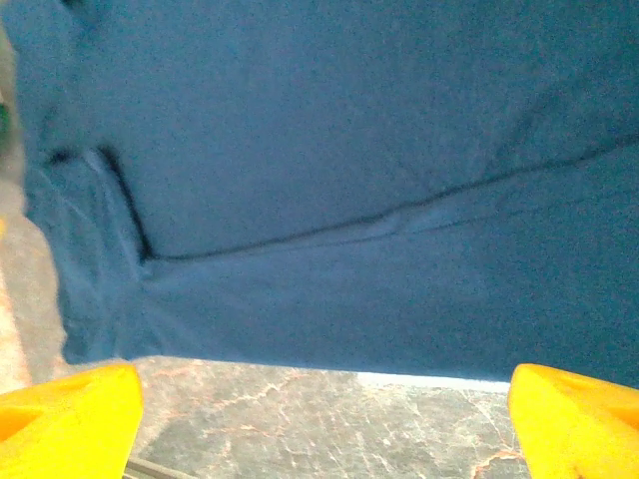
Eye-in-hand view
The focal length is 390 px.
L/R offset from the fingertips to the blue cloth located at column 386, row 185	1.4 inches to the right
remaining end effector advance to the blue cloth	5.4 inches
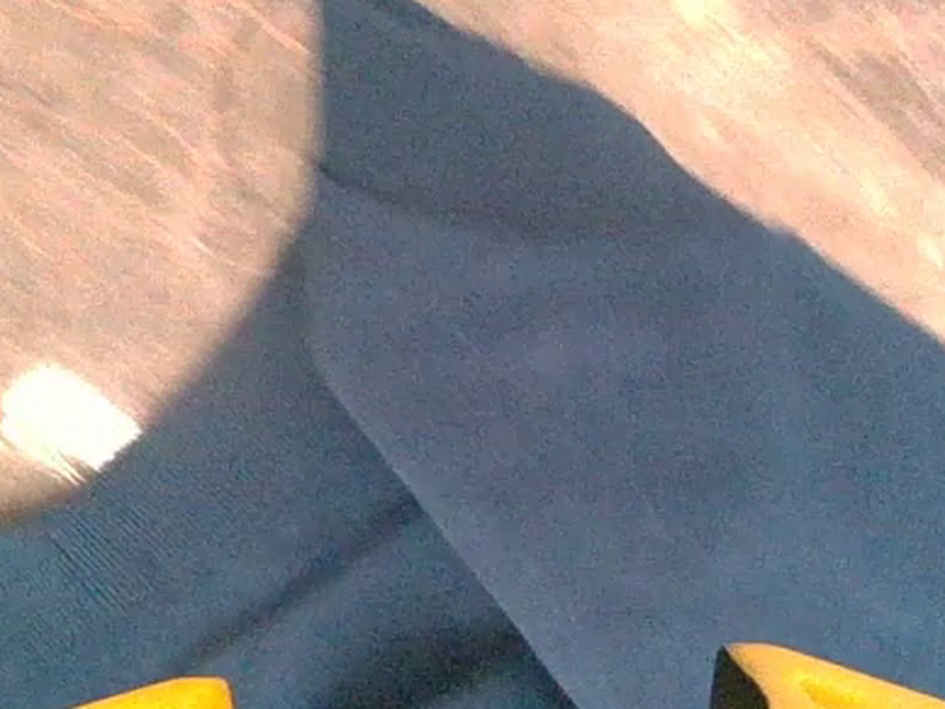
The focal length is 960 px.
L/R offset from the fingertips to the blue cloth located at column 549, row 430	0.5 inches to the right
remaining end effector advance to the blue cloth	2.7 inches
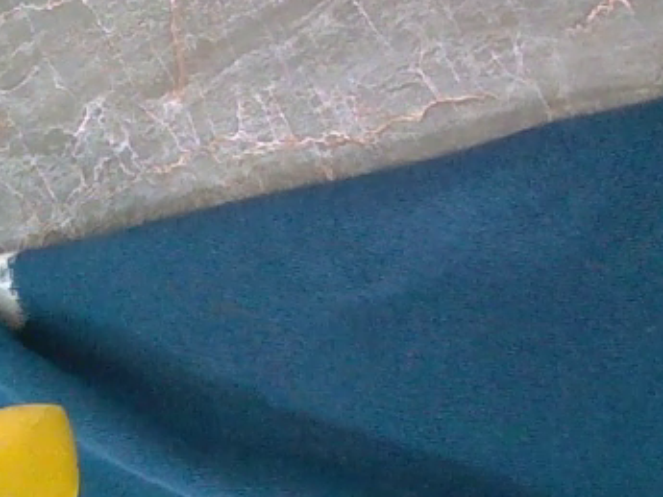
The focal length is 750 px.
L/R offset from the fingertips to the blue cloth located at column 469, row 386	0.5 inches to the right
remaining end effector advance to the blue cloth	2.3 inches
